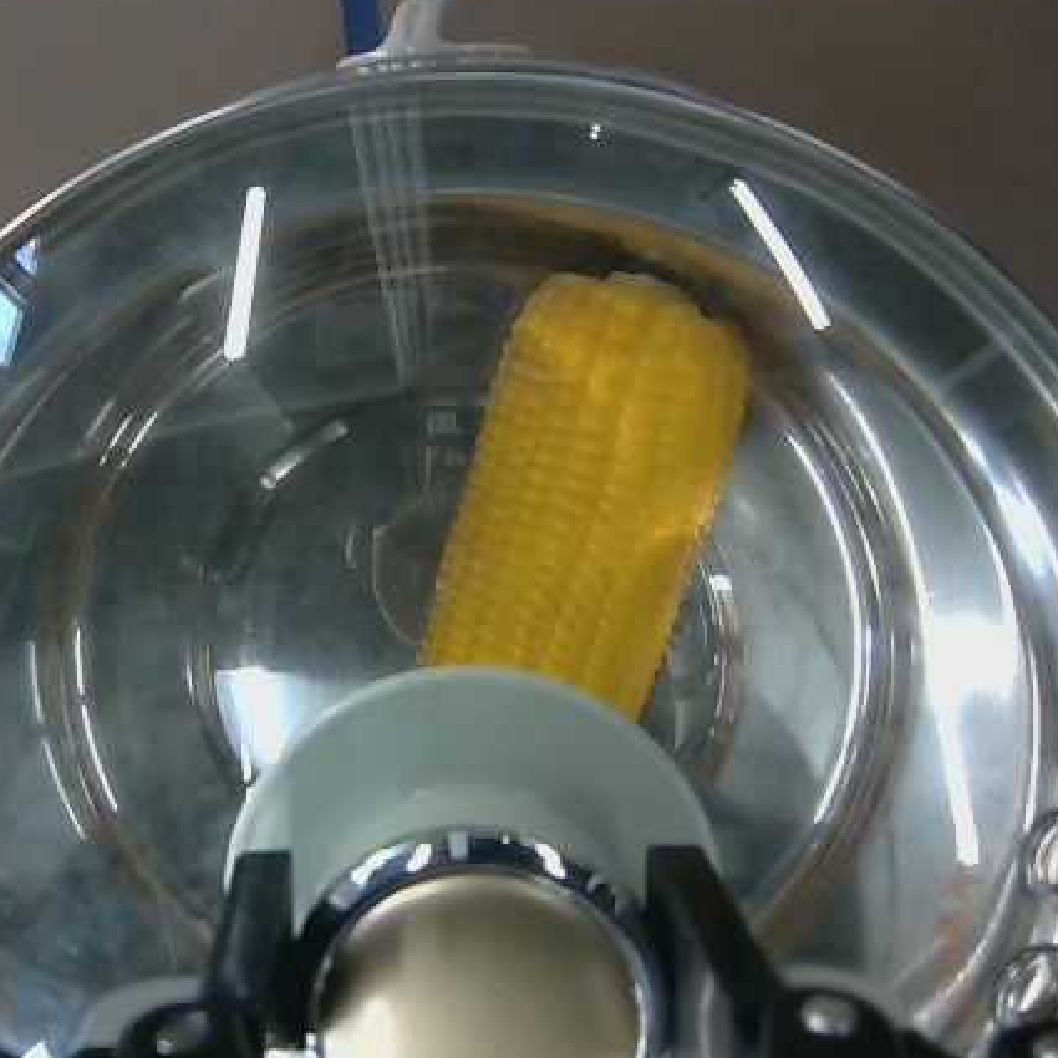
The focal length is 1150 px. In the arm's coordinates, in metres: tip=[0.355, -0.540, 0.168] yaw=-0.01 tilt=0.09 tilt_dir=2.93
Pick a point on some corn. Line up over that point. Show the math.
Corn: pixel (616, 404)
Where the gripper would land: (468, 910)
Error right in the image ≈ 0.027 m
Error up in the image ≈ 0.068 m
Image right, in the arm's axes = (cos(yaw), sin(yaw)) = (cos(-0.01), sin(-0.01)) = (1.000, -0.010)
Image up, in the arm's axes = (-sin(yaw), cos(yaw)) = (0.010, 1.000)
Move = error right × image right + error up × image up = 0.027 × (1.000, -0.010) + 0.068 × (0.010, 1.000) = (0.028, 0.068) m
Goal = tip + move = (0.355, -0.540) + (0.028, 0.068) = (0.383, -0.472) m
Length of the move = √(0.028² + 0.068²) = 0.074 m
Lined up before moving (within 0.02 m)? 0.074 ≥ 0.02, so no
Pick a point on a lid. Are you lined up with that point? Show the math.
Lid: pixel (123, 516)
Where the gripper would land: (468, 910)
Error right in the image ≈ -0.076 m
Error up in the image ≈ 0.045 m
Image right, in the arm's axes = (cos(yaw), sin(yaw)) = (cos(-0.01), sin(-0.01)) = (1.000, -0.010)
Image up, in the arm's axes = (-sin(yaw), cos(yaw)) = (0.010, 1.000)
Move = error right × image right + error up × image up = -0.076 × (1.000, -0.010) + 0.045 × (0.010, 1.000) = (-0.076, 0.046) m
Goal = tip + move = (0.355, -0.540) + (-0.076, 0.046) = (0.279, -0.494) m
Length of the move = √((-0.076)² + 0.046²) = 0.089 m
Lined up (within 0.02 m)? 0.089 ≥ 0.02, so no
